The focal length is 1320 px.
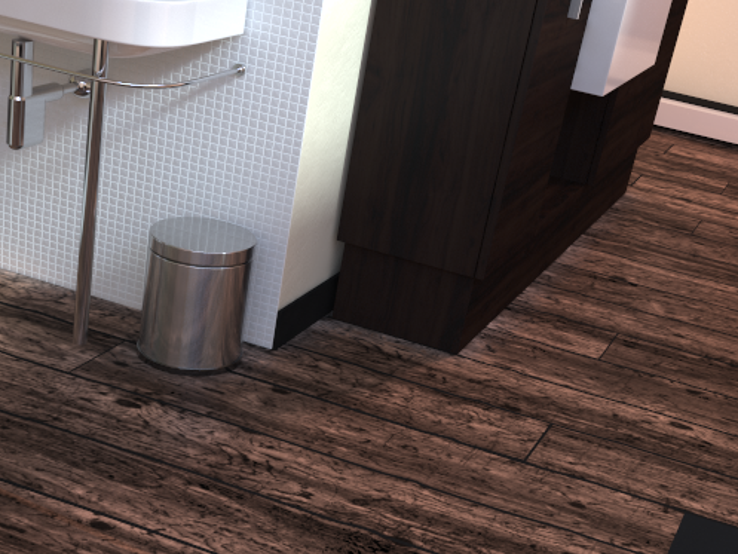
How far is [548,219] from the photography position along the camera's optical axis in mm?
3519

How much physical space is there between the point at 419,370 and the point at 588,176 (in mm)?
1166

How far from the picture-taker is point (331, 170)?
9.61ft

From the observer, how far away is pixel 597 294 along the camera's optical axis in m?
3.58

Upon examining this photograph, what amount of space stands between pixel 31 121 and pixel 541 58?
1.04m

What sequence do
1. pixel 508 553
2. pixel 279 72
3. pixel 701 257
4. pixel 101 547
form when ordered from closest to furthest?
pixel 101 547, pixel 508 553, pixel 279 72, pixel 701 257

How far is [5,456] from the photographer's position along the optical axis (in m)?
2.34

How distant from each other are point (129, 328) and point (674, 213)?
2234mm

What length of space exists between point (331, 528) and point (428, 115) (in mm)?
1011

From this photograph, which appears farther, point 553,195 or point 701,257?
point 701,257

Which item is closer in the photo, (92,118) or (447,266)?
(92,118)

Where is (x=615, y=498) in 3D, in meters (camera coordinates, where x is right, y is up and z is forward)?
(0.48, -0.43, 2.50)

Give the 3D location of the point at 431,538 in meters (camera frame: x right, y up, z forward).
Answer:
(0.11, -0.46, 2.27)

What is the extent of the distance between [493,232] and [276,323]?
1.69 ft

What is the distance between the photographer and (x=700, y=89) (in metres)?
5.79

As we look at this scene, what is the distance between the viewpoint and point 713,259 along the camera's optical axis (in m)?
4.04

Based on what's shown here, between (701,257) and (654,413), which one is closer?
(654,413)

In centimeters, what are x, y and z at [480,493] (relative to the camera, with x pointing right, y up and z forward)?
(21, -41, 244)

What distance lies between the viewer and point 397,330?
3.09 meters

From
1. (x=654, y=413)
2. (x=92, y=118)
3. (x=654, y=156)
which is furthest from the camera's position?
(x=654, y=156)

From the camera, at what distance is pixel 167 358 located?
273 cm

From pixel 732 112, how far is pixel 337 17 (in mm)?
3341

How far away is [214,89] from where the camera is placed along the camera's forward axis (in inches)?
109
